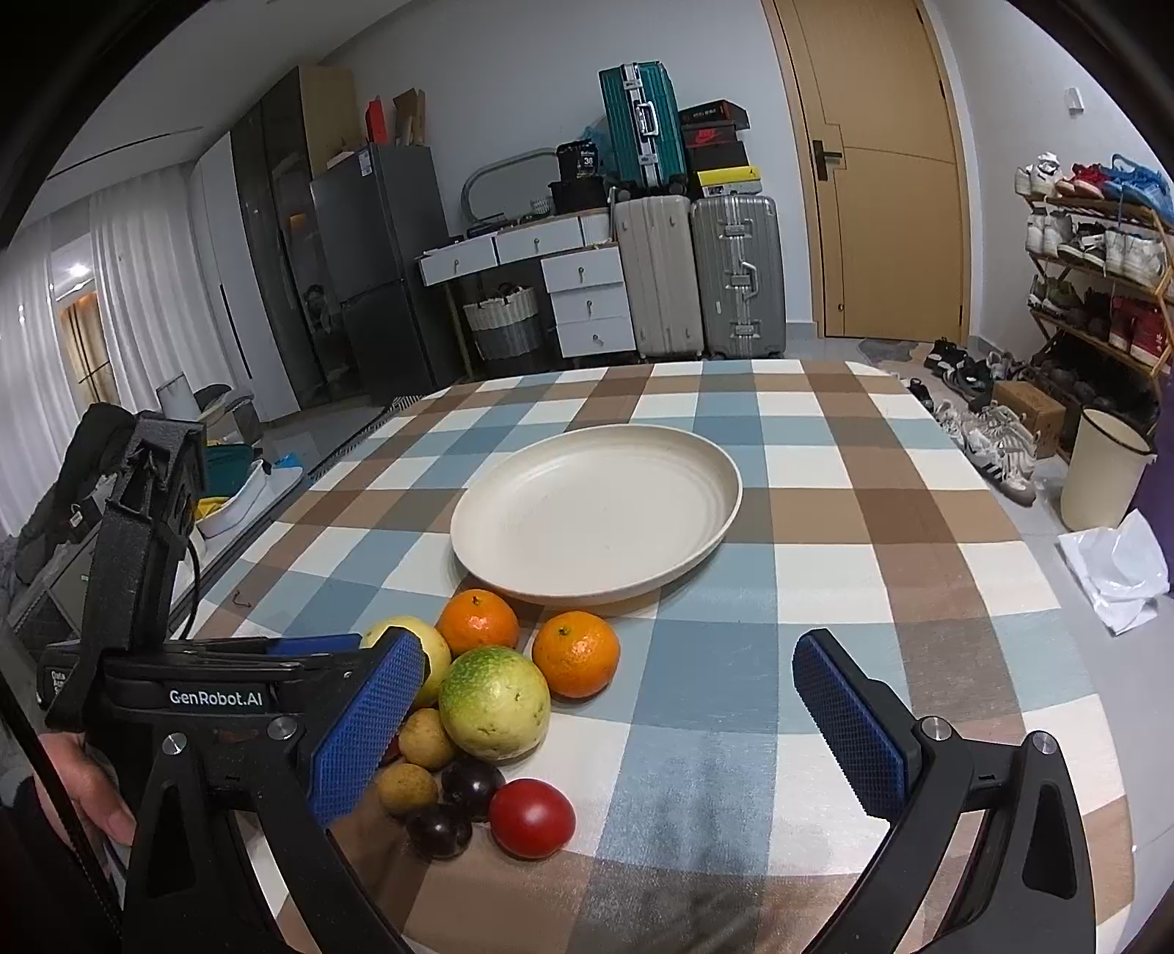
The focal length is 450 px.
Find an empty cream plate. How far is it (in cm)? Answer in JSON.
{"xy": [595, 514], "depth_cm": 32.0}
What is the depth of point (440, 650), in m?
0.20
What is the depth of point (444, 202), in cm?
211.1
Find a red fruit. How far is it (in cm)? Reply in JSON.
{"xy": [533, 817], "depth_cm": 12.8}
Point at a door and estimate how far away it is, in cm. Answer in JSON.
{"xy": [881, 169], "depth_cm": 161.6}
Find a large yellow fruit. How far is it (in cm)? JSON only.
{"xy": [441, 646], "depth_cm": 19.7}
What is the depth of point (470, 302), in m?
2.16
